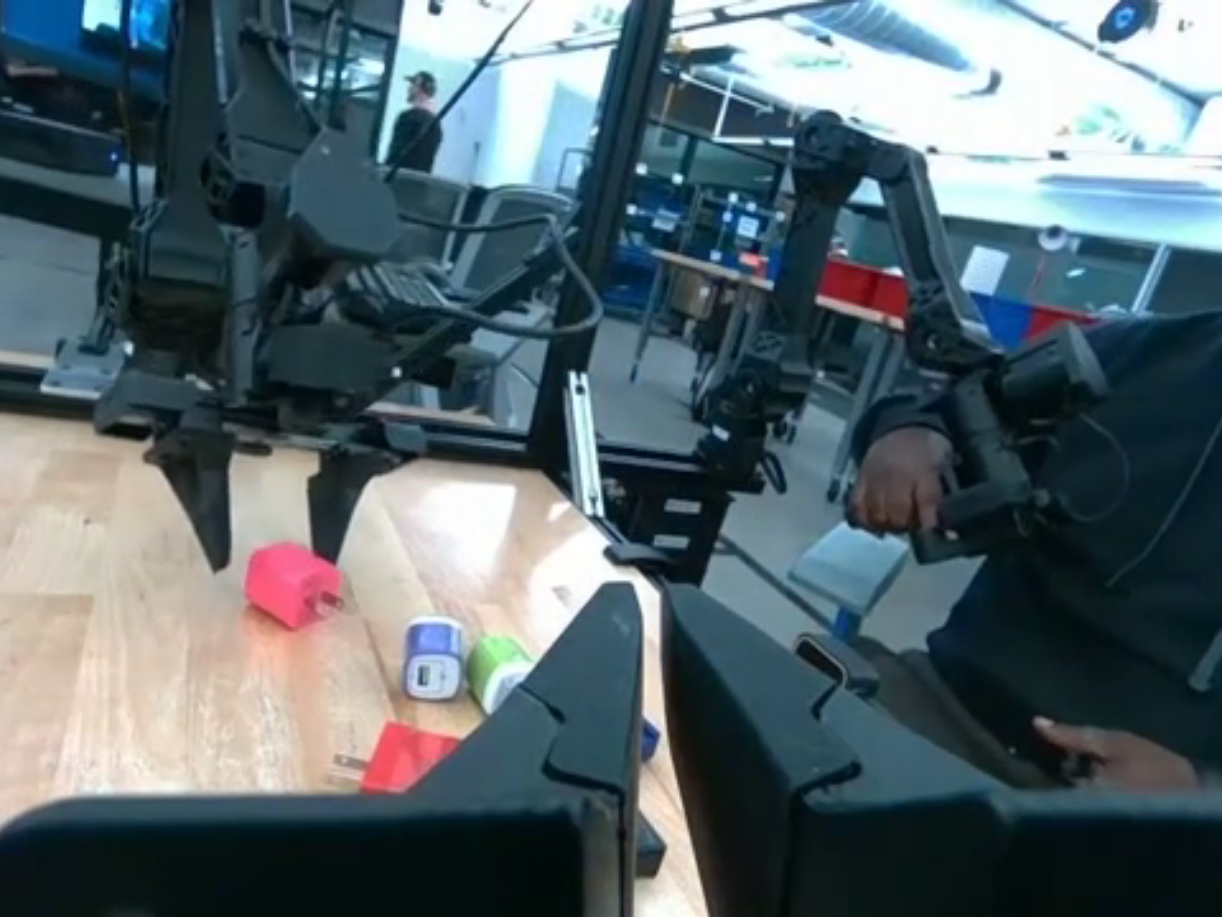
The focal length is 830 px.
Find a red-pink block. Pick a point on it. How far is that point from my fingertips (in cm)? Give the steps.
Where the fingertips would meet: pixel (645, 612), depth ≈ 11.0 cm
Red-pink block: pixel (294, 582), depth ≈ 45.2 cm
Ahead = object depth − fingertip depth = 45.2 − 11.0 = 34.2 cm
Right of the fingertips ≈ -16.1 cm
Down from the fingertips ≈ 4.4 cm
Total distance = √(ahead² + right² + down²) = √(34.2² + (-16.1)² + 4.4²) = 38.1 cm
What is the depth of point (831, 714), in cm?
6.9
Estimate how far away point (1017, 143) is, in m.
4.682
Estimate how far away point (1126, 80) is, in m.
4.497
